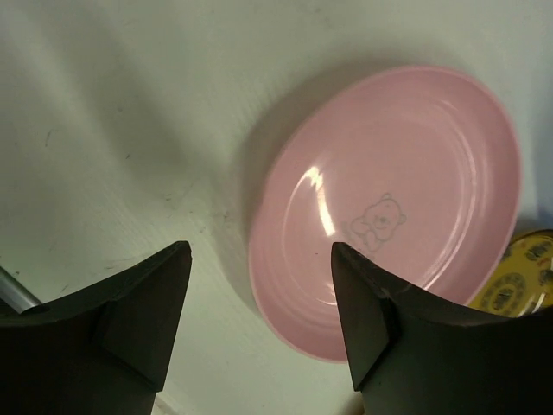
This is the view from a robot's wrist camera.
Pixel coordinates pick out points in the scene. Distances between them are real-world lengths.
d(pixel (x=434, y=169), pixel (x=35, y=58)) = 22.9 centimeters
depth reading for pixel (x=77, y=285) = 18.0 centimeters
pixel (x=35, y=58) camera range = 14.1 centimeters
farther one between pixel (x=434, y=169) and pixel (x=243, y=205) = pixel (x=434, y=169)
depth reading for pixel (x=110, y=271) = 18.3 centimeters
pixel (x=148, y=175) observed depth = 17.2 centimeters
